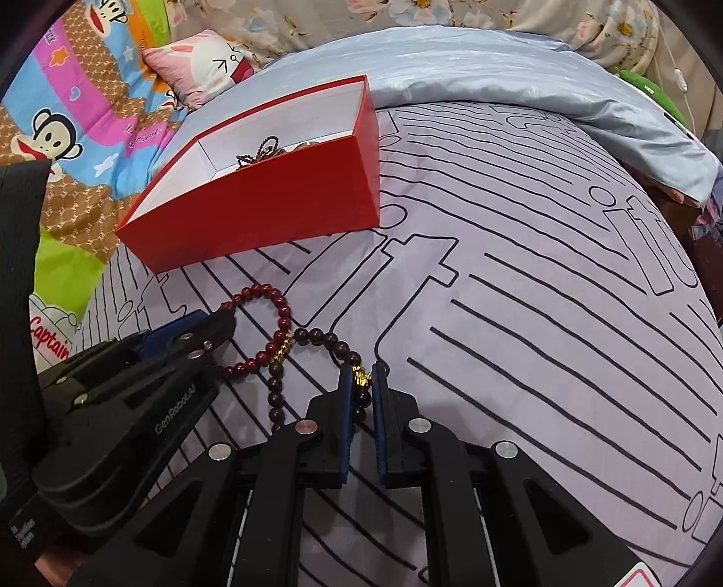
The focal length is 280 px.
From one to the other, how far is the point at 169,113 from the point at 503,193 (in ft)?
2.612

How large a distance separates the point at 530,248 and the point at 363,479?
151 mm

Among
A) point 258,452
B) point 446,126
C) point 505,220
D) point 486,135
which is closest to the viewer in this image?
point 258,452

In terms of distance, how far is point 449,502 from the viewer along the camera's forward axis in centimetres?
4.6

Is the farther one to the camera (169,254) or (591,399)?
(169,254)

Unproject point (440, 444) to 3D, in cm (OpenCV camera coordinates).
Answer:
(2.0, 3.7, 6.5)

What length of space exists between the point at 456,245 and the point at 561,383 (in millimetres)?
96

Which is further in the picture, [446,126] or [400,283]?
[446,126]

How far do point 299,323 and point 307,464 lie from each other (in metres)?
0.096

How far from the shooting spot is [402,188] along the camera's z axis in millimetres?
193

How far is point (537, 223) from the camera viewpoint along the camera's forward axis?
0.150 m

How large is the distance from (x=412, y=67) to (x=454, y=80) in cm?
11.8

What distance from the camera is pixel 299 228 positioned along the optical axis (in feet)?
0.584

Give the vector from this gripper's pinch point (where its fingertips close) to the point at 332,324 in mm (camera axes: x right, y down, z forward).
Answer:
(-17, -25, 19)

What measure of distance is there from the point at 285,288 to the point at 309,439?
113 millimetres

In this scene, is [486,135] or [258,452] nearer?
[258,452]

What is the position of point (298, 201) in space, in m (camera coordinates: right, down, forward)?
(-0.039, -0.062, 0.159)

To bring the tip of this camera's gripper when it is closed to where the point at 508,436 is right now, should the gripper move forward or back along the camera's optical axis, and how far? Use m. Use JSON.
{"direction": "back", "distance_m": 0.031}

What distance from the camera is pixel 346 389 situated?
0.315 feet

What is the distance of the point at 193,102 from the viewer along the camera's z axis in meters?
0.598

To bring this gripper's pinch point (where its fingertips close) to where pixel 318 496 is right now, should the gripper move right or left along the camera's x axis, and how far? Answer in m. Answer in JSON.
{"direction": "left", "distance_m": 0.021}

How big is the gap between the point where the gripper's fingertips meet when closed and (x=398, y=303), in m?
0.044

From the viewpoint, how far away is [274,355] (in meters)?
0.142

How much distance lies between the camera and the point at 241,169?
0.135 metres

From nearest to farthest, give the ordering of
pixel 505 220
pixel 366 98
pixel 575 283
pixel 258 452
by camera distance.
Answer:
pixel 258 452
pixel 575 283
pixel 505 220
pixel 366 98

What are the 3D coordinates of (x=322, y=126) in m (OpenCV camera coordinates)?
(-0.047, -0.203, 0.272)

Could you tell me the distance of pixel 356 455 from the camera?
4.37 inches
